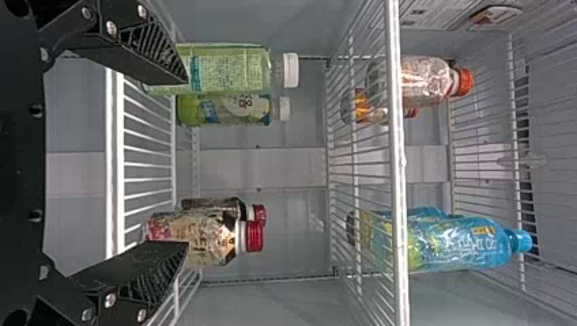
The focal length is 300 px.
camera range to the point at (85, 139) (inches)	23.6
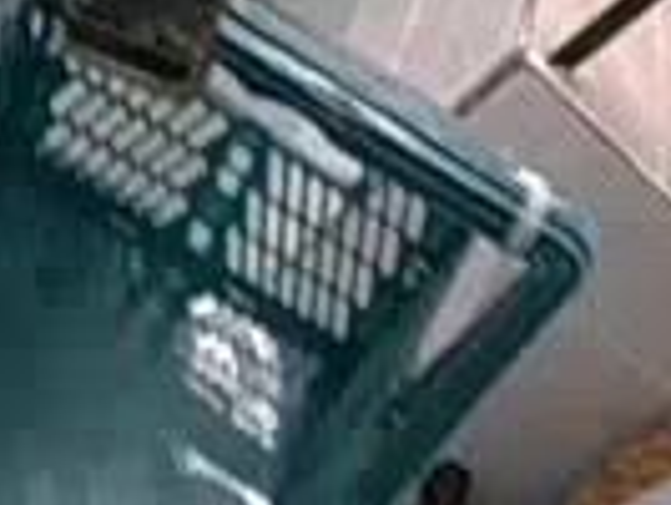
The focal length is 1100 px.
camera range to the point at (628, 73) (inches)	45.5
